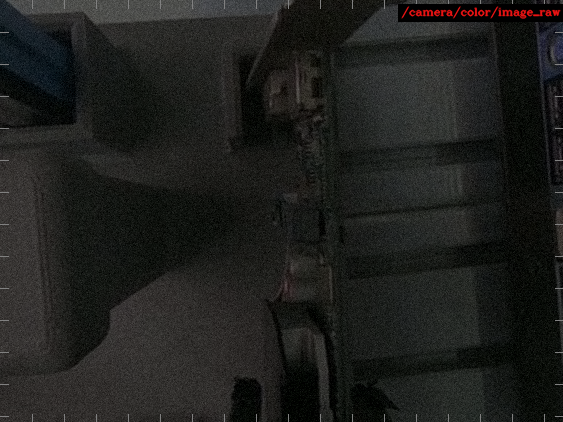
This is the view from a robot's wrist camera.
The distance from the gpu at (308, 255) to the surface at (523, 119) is 11 cm.
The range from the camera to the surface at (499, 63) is 20 cm.
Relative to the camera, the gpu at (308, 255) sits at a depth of 14 cm.
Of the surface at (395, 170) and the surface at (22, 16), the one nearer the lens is the surface at (22, 16).
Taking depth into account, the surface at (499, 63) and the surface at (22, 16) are 15 cm apart.
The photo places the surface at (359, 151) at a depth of 22 cm.
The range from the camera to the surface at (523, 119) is 20 cm.
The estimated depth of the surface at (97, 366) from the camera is 21 cm.
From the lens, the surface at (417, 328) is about 22 cm away.
